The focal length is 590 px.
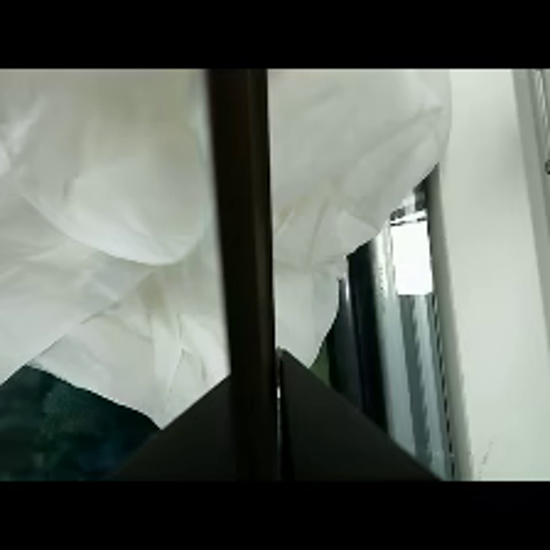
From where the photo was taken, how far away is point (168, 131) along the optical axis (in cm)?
27.1

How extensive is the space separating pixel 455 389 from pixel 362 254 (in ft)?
0.301

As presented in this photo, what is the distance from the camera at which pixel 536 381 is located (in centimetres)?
33.9

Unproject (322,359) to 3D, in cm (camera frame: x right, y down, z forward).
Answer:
(3.5, 4.0, 31.6)

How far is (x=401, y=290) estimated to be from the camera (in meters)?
0.327

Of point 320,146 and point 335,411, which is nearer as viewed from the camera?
point 335,411

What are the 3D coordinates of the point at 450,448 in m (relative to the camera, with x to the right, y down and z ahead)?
(0.107, 0.090, 0.325)

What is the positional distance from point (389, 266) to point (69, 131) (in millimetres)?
179

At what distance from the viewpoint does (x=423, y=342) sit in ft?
1.072

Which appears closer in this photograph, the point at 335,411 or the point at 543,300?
the point at 335,411

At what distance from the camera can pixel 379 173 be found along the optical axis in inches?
11.99

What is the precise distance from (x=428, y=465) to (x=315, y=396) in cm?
22.3

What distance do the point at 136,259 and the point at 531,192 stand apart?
0.775 ft

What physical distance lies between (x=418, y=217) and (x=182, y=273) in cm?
14.3

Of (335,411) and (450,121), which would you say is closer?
(335,411)

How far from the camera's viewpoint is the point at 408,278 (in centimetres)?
32.8

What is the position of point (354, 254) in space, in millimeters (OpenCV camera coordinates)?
(54, -17, 324)

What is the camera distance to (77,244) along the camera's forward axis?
268mm

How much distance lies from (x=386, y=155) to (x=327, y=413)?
0.214 meters

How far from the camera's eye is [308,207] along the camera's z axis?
28.4 centimetres

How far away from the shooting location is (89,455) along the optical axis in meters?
0.281
